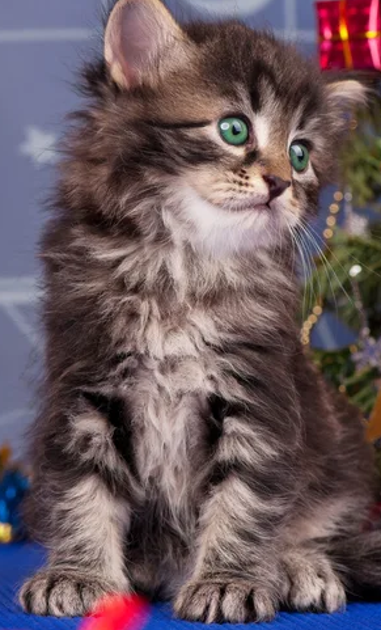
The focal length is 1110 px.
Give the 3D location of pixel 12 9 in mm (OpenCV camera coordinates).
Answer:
(-498, -853, 3091)

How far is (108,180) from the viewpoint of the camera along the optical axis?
1.71 m

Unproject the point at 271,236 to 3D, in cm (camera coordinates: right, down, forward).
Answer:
(13, -12, 173)

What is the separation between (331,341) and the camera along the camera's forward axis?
10.2 feet

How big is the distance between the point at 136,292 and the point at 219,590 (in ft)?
1.51

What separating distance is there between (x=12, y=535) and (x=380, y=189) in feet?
4.13

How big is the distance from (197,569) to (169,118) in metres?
0.68

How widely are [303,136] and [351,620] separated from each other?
2.51 ft

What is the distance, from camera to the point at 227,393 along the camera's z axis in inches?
65.7

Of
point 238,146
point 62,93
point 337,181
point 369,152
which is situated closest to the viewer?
point 238,146

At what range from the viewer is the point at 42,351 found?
188 centimetres

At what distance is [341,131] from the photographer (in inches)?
80.6

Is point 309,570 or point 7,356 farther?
point 7,356

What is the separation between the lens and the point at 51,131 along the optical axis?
3111mm

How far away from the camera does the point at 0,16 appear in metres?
3.09

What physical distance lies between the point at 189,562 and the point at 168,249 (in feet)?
1.62

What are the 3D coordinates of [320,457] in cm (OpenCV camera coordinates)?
(22, 25, 193)

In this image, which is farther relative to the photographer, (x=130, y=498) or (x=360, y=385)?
(x=360, y=385)

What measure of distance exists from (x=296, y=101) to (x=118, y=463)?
2.10 ft

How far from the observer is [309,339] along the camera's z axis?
2.99 m

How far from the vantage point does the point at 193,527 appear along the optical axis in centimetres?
173

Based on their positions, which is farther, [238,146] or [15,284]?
[15,284]

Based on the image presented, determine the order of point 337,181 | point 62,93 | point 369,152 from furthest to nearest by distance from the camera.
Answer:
point 62,93 → point 369,152 → point 337,181
